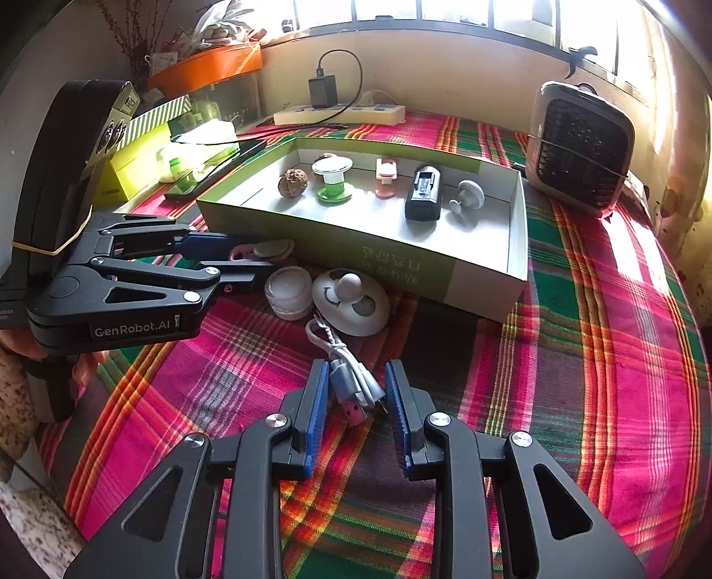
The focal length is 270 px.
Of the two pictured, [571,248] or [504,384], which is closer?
[504,384]

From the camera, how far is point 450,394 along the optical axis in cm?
12.0

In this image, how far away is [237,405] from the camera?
12.2 cm

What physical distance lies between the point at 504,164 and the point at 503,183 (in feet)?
0.41

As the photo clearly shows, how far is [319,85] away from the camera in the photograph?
39.3cm

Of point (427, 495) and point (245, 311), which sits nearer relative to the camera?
point (427, 495)

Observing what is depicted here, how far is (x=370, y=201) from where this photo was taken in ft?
0.74

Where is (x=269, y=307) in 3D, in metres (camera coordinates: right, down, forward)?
(-0.052, 0.005, 0.162)

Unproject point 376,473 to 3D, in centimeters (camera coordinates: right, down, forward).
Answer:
(0.9, 7.4, 9.9)

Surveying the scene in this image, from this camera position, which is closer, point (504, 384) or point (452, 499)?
point (452, 499)

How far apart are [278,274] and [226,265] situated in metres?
0.03

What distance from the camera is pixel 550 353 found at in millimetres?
126

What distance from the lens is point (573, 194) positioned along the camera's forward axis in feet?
0.67

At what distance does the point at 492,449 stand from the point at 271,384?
105 mm

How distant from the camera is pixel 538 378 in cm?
11.8

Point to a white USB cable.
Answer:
[352, 383]

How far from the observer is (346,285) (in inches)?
5.34

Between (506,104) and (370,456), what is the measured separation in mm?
602
